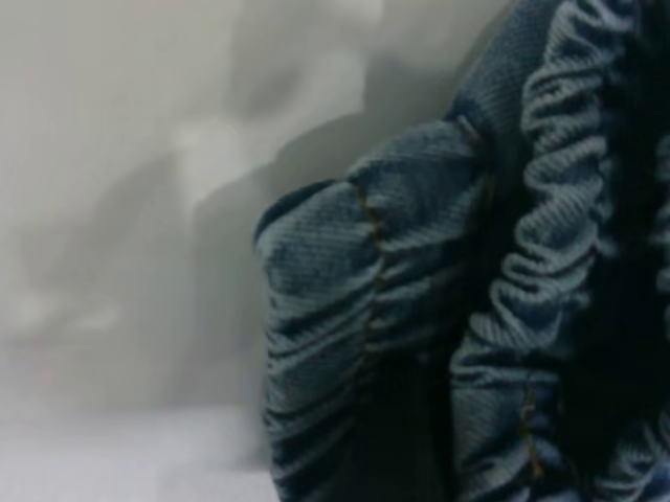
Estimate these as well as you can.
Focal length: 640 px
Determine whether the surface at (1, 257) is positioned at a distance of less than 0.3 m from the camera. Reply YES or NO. YES
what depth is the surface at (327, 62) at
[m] 0.114 m
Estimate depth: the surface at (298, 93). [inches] 4.5 in
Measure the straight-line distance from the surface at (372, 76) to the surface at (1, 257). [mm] 71 mm
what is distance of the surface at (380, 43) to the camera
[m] 0.118 m
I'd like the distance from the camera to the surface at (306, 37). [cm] 11.2 cm
